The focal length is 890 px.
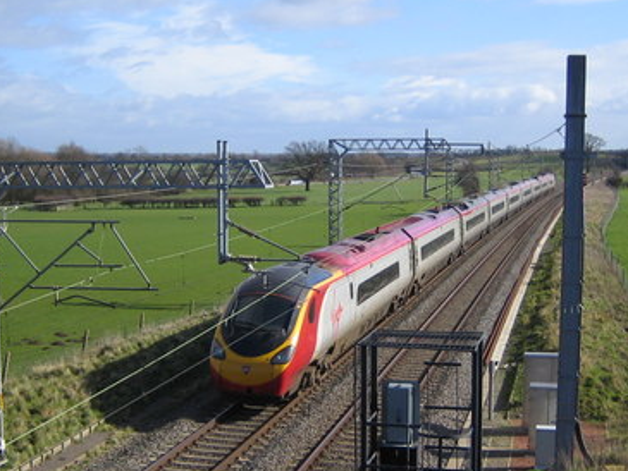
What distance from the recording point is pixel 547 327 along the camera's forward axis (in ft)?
86.1

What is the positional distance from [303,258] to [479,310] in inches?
393

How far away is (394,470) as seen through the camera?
11.2m

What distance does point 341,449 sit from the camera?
16693mm

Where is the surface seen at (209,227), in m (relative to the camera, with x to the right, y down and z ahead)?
(-8.44, -0.60, 71.97)

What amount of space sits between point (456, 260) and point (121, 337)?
19713 millimetres

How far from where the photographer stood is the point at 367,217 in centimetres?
7563

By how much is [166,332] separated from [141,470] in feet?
35.2

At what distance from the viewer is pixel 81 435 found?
17624mm

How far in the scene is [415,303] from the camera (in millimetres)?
31247

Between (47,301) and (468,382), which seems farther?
(47,301)

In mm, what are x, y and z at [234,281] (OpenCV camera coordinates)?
(-4016, 2327, 45301)

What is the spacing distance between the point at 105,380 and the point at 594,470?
11830 millimetres

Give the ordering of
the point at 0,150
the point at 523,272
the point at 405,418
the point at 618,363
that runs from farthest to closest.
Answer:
1. the point at 0,150
2. the point at 523,272
3. the point at 618,363
4. the point at 405,418

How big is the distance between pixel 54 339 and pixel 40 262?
22374 millimetres

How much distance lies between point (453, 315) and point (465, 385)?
27.4ft

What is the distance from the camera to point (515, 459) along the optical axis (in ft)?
53.0

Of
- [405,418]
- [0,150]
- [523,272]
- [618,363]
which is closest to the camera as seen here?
[405,418]

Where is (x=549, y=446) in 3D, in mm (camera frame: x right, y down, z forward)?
(3951, 3535, 14883)

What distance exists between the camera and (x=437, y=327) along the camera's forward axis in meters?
27.1

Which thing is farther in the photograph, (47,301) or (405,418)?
(47,301)

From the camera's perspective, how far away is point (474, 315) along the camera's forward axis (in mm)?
29011

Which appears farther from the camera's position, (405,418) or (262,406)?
(262,406)
